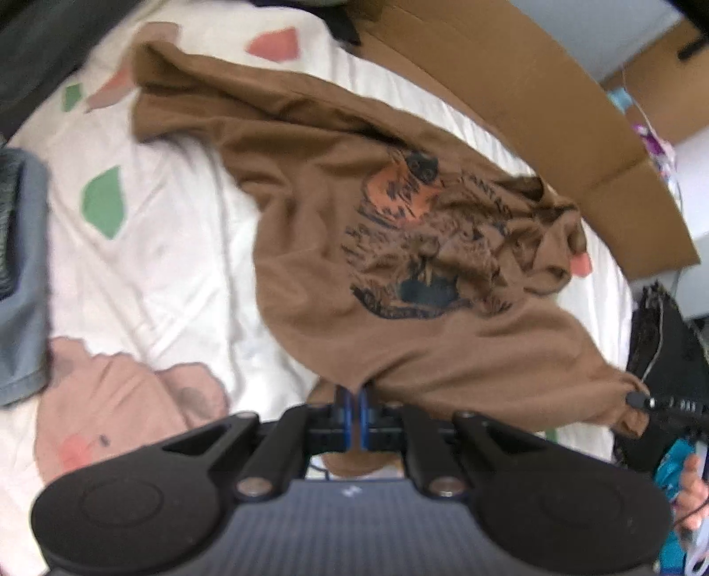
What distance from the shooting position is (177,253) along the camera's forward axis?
0.836 feet

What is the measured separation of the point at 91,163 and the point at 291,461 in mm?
346

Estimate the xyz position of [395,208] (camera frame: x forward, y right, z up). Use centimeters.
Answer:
(33.4, 4.4, 10.2)

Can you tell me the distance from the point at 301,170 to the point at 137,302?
0.191 metres

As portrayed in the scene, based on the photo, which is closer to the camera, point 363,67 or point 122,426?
point 122,426

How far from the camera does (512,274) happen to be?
34.6 cm

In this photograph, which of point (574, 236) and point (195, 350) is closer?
point (195, 350)

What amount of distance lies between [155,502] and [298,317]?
0.629 ft

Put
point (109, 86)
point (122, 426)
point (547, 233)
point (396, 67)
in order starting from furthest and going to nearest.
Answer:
1. point (396, 67)
2. point (547, 233)
3. point (109, 86)
4. point (122, 426)

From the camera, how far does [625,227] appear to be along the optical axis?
1.494ft

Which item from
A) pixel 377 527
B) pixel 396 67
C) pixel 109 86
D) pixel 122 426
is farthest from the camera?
pixel 396 67

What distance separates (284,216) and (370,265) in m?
0.086

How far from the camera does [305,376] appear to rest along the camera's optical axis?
0.270 m

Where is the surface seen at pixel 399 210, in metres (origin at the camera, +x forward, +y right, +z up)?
(0.336, 0.049, 0.101)

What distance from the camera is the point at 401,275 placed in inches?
11.57

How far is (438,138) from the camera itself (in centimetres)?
34.3

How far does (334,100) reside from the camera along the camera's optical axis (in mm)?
282

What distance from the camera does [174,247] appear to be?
0.836ft

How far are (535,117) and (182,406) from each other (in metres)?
0.635

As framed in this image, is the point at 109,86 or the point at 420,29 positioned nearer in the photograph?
the point at 109,86

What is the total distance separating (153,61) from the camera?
23.0 cm

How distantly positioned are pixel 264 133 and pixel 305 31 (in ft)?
0.671

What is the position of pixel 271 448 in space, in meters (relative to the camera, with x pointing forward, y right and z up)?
(0.073, -0.020, -0.034)
